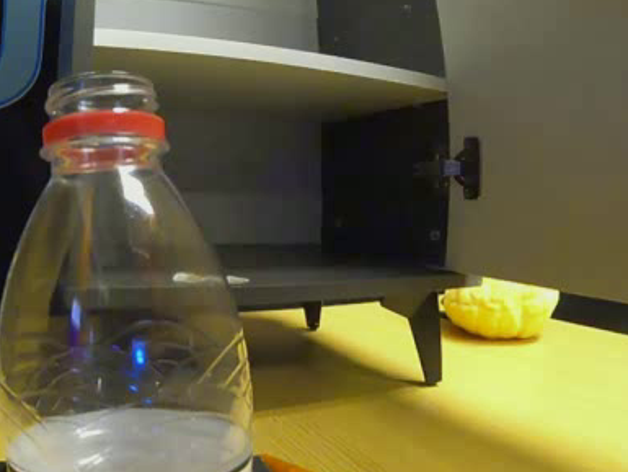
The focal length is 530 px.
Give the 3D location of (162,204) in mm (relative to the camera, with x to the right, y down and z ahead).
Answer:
(-36, -9, 122)

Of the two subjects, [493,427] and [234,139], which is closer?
[493,427]

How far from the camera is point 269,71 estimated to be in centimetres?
41.3

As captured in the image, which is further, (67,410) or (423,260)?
(423,260)

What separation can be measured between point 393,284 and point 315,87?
0.217m

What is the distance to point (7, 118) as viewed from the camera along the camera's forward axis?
2.137 feet

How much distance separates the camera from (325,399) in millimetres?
501

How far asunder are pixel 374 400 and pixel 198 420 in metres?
0.425

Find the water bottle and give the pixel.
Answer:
(126, 410)

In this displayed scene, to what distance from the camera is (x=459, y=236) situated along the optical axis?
0.498m

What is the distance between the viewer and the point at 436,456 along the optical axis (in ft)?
1.283

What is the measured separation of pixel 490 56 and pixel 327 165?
0.308 meters

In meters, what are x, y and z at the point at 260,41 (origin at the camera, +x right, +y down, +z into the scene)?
(-0.059, -0.299, 0.671)

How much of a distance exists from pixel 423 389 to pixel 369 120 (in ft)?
1.144

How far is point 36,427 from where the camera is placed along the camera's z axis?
99 millimetres

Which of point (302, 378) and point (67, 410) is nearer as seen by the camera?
point (67, 410)

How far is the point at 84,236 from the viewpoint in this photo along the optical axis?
0.110 meters

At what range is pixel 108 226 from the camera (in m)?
0.113
